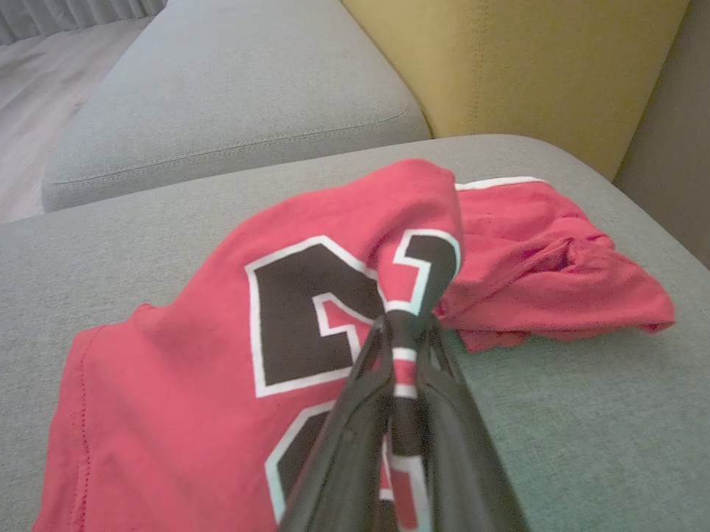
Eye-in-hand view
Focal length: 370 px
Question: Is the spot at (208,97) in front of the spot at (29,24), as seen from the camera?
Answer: Yep.

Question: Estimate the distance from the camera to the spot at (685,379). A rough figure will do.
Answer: 17 cm.

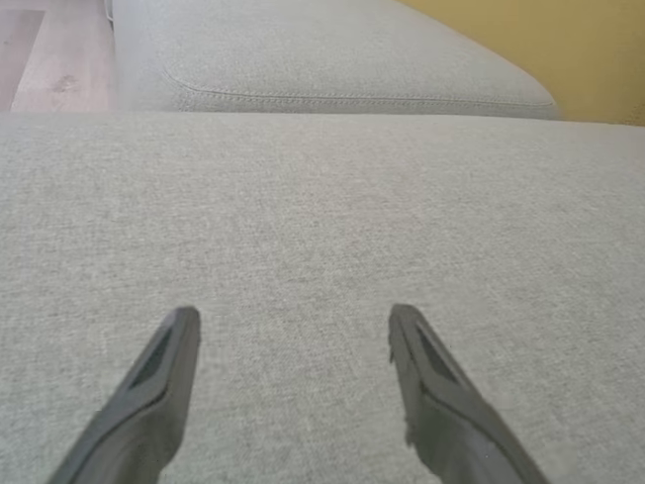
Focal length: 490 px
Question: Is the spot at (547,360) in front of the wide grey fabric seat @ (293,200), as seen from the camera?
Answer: Yep.

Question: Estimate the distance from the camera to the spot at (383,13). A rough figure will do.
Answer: 79 cm.

